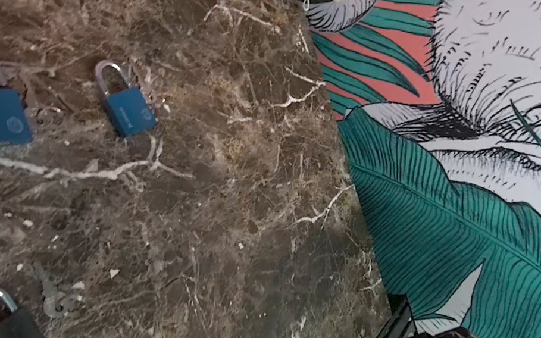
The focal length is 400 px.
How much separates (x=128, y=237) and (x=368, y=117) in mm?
522

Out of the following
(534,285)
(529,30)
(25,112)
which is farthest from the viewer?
(534,285)

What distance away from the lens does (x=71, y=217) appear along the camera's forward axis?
0.327 meters

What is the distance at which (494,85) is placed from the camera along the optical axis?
0.619 metres

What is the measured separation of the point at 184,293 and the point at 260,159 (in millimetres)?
196

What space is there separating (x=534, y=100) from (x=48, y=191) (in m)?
0.643

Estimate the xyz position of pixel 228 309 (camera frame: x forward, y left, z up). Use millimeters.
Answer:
(416, 42, -137)

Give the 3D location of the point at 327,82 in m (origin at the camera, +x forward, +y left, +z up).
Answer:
(0.793, -0.115, 0.157)

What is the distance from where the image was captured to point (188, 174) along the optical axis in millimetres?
426

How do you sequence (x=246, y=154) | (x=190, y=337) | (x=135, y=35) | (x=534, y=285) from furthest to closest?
1. (x=534, y=285)
2. (x=246, y=154)
3. (x=135, y=35)
4. (x=190, y=337)

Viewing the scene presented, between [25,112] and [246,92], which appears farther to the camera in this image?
[246,92]

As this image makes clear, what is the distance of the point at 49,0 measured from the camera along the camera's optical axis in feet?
1.193

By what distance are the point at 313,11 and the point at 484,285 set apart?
0.575 m

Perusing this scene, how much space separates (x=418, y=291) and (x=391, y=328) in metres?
0.106

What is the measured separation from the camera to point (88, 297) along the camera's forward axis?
12.60 inches

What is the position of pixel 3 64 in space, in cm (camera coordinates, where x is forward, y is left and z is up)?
(32.3, 19.0, 6.9)

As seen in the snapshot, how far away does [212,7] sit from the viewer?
1.725 feet

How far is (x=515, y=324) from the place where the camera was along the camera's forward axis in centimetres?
64.5

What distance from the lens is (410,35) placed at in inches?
27.16

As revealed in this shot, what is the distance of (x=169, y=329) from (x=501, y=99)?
0.579 meters

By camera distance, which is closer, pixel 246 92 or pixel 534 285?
pixel 246 92

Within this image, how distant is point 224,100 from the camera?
0.498 metres
